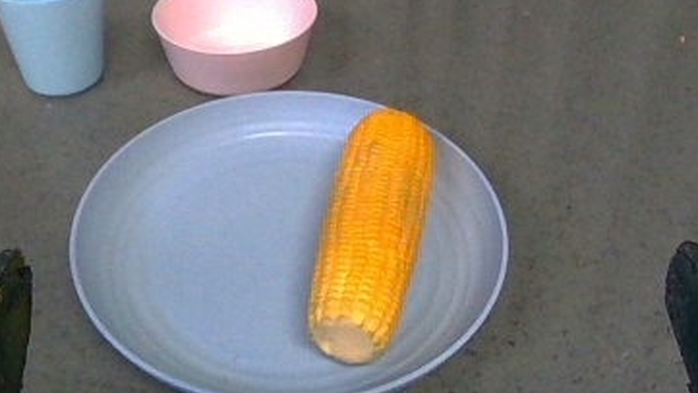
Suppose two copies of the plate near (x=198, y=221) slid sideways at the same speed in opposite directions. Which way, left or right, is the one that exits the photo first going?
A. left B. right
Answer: A. left
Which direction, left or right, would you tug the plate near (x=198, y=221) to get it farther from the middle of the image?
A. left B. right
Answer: A. left
